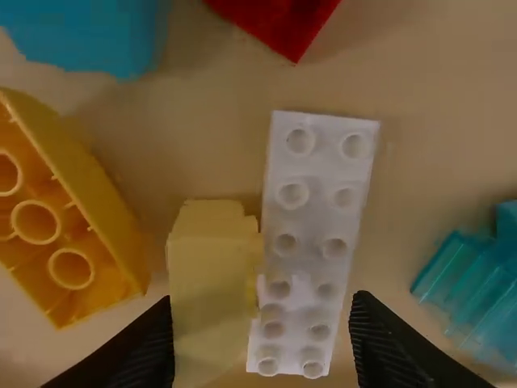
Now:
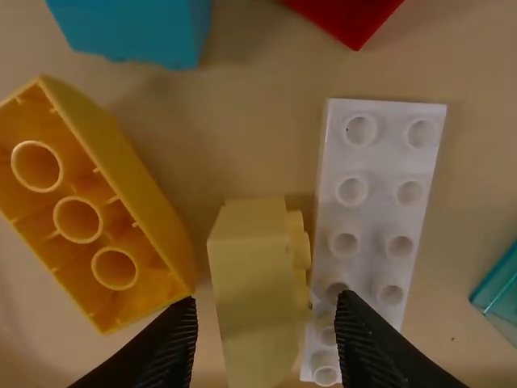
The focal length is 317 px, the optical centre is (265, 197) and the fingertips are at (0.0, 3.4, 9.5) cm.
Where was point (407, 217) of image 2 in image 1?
[342, 221]
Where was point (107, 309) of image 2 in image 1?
[63, 307]
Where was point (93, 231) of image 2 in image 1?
[50, 233]
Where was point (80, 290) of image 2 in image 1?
[35, 288]
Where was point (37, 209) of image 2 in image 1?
out of view
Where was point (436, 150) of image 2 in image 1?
[371, 160]
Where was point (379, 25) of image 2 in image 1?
[311, 42]
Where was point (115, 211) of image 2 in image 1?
[73, 214]
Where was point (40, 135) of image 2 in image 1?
out of view
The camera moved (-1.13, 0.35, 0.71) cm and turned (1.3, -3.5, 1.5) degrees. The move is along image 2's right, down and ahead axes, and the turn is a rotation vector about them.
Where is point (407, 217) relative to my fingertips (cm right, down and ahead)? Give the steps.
In image 1: (342, 221)
Lens distortion: small
Corrected for the turn = (342, 221) rotated by (-1.3, 3.5, -1.5) degrees = (364, 226)
Disparity in x = 364 - 407 = -43 px
Pixels from centre = 364 - 265 = 99 px
Depth = (focal length · move right - pixels from centre · move ahead) / disparity = (317 · (-1.13) - 99 · 0.71) / (-43) = (-358.21 - 70.29) / (-43) = -428.5 / (-43) = 10.0 cm
Right of the camera = (x - centre x) · depth / focal length = (407 - 265) · 10.0 / 317 = 4.5 cm
Down from the camera = (y - centre y) · depth / focal length = (217 - 197) · 10.0 / 317 = 0.6 cm
From the fingertips = (right, down, depth) - fingertips = (4.5, 0.6, 10.0) - (0.0, 3.4, 9.5) = (4.5, -2.8, 0.5) cm
If I closed now, would that point be between the fingertips? no
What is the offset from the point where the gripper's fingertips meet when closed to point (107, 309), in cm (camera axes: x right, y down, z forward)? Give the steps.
In image 1: (63, 307)
Lens distortion: small, but the shift is too small to rely on once the turn is undone
Depth by eye ≈ 9.4 cm
Right of the camera = (x - centre x) · depth / focal length = (107 - 265) · 9.4 / 317 = -4.7 cm
Down from the camera = (y - centre y) · depth / focal length = (309 - 197) · 9.4 / 317 = 3.3 cm
From the fingertips = (right, down, depth) - fingertips = (-4.7, 3.3, 9.4) - (0.0, 3.4, 9.5) = (-4.7, -0.1, -0.1) cm
If I closed now, would that point be between the fingertips? maybe
